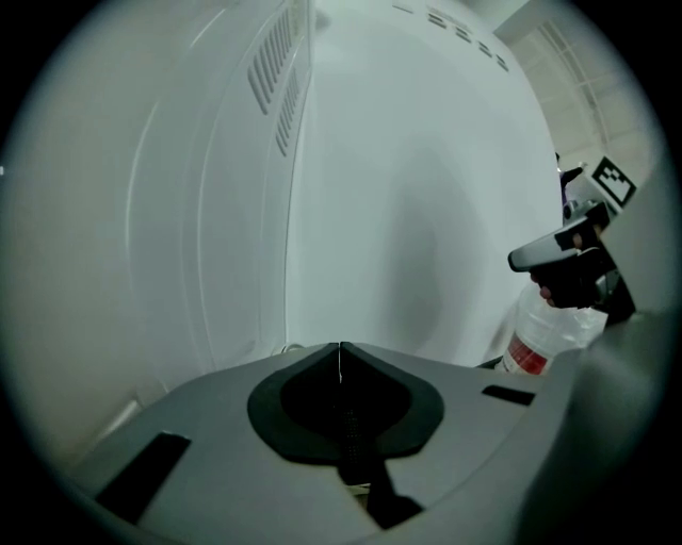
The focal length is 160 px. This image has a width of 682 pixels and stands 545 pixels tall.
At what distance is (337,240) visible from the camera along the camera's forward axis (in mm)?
249

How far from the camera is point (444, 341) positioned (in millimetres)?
315

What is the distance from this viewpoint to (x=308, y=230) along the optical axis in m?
0.24

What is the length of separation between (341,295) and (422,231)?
0.595ft

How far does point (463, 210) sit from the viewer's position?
0.869 feet

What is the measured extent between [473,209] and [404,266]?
20.5cm

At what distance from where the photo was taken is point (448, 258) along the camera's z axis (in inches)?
10.96

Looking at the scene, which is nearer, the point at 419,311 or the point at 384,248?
the point at 384,248

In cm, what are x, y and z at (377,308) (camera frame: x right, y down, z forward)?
(6.6, 6.9, 27.8)

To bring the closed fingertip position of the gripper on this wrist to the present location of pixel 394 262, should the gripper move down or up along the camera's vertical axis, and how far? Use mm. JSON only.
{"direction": "up", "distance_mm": 66}

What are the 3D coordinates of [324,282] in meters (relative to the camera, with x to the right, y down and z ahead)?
(-0.027, 0.021, 0.259)

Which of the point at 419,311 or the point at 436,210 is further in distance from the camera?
the point at 419,311

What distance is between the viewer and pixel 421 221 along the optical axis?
259 millimetres

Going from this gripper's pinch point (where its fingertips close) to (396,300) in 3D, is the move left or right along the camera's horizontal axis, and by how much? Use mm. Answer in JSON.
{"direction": "right", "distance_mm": 94}

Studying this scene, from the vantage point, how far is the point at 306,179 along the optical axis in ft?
0.74

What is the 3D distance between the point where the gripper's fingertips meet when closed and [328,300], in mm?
158

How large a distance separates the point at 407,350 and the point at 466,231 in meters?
0.28

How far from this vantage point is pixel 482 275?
298mm

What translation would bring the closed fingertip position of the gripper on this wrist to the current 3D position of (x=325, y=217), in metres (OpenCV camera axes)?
(-0.032, -0.134, 0.131)

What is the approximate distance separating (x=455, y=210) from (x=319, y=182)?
0.850 ft

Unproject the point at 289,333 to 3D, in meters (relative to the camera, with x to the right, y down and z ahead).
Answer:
(-0.093, 0.116, 0.270)

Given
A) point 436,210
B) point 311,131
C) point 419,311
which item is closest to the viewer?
point 311,131

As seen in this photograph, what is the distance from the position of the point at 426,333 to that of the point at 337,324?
0.19 meters

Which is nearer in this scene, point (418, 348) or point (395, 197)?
point (395, 197)

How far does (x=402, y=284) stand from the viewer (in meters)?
0.28

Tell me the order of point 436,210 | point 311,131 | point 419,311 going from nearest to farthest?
point 311,131 → point 436,210 → point 419,311

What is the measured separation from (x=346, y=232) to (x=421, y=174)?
175mm
